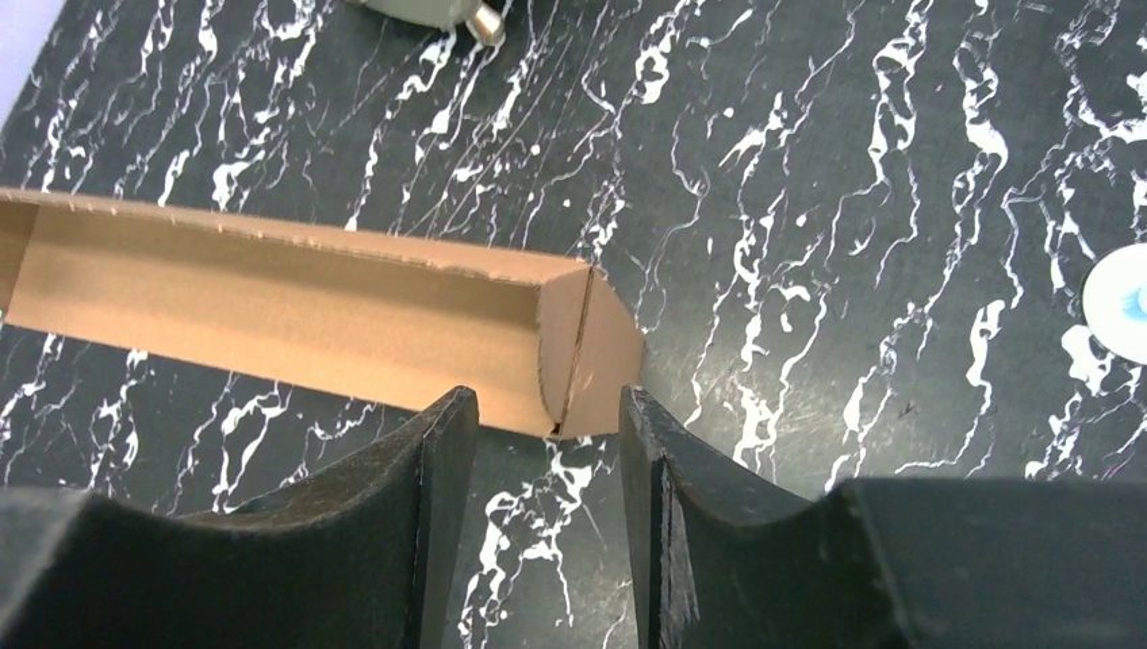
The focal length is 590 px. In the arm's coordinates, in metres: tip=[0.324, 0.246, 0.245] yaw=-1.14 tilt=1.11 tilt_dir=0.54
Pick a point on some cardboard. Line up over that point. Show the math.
Cardboard: at (372, 317)
Going straight down, the gripper lands at: (642, 438)
Error right in the image ≈ -0.078 m
Error up in the image ≈ 0.038 m
Image right, in the arm's axes = (cos(yaw), sin(yaw)) = (cos(-1.14), sin(-1.14)) = (0.418, -0.909)
Image up, in the arm's axes = (-sin(yaw), cos(yaw)) = (0.909, 0.418)
Move = error right · image right + error up · image up = -0.078 · (0.418, -0.909) + 0.038 · (0.909, 0.418) = (0.002, 0.087) m
Target = tip + move = (0.324, 0.246) + (0.002, 0.087) = (0.326, 0.333) m
Distance to move = √(0.002² + 0.087²) = 0.087 m
Lined up before moving (within 0.02 m)? 0.087 ≥ 0.02, so no
